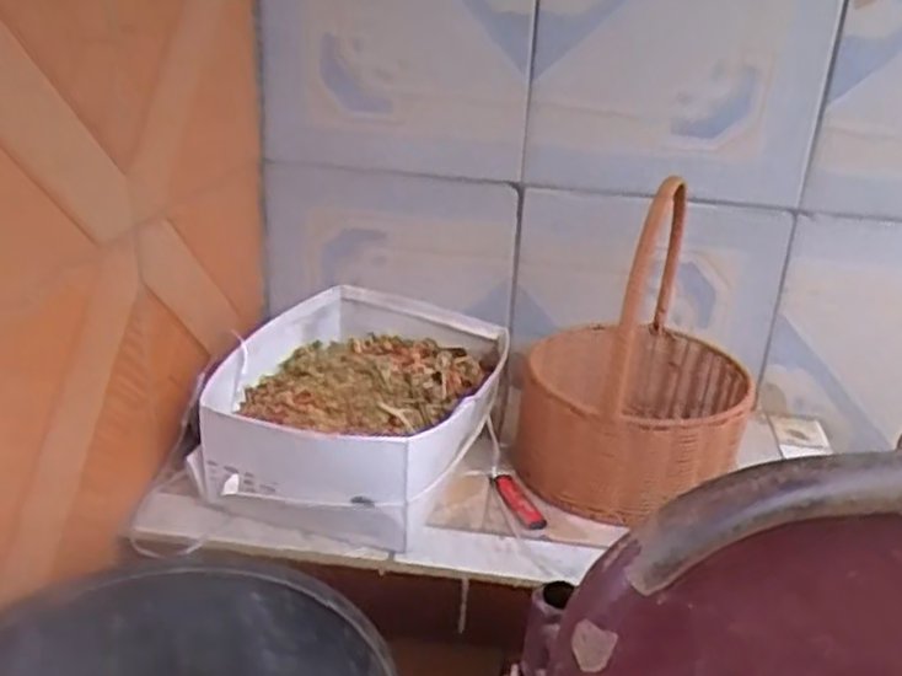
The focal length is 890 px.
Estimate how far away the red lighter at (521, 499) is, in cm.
86.3
